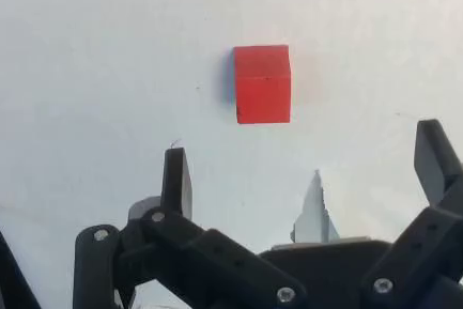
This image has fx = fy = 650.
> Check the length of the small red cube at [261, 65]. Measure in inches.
2.6 inches.
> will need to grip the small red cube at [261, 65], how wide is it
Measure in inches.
1.8 inches.
